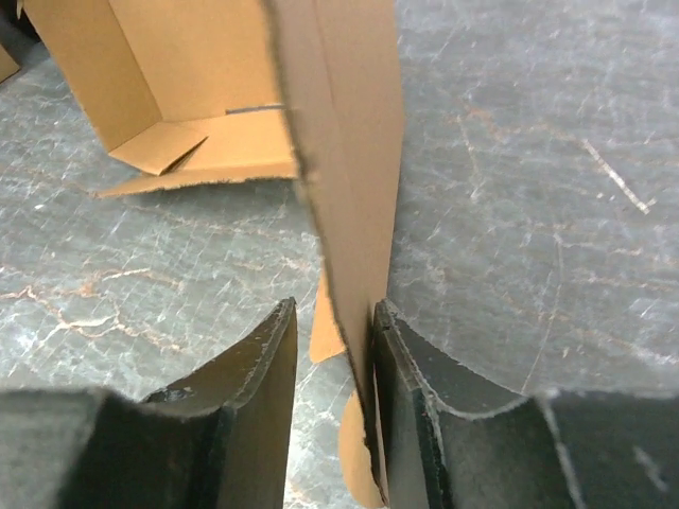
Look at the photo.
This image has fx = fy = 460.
Operator: Tell which is farther away: point (407, 62) or point (388, 466). Tell me briefly.
Robot: The farther one is point (407, 62).
Operator: ok so point (110, 233) and point (456, 384), which one is further away from the camera in this shot
Tell me briefly.
Robot: Point (110, 233), I'd say.
Operator: How far from the camera would you say point (488, 71) is? Tell me briefly.
Robot: Looks like 37.1 cm.
Operator: how far apart point (38, 158) and point (388, 466)
Tell me briefly.
Robot: 41.7 cm or so.
Operator: which is deeper point (38, 158) or point (115, 372)
Tell me briefly.
Robot: Point (38, 158) is the farther one.
Operator: distance point (456, 384) and point (110, 233)
Tell me briefly.
Robot: That's roughly 31.7 cm.
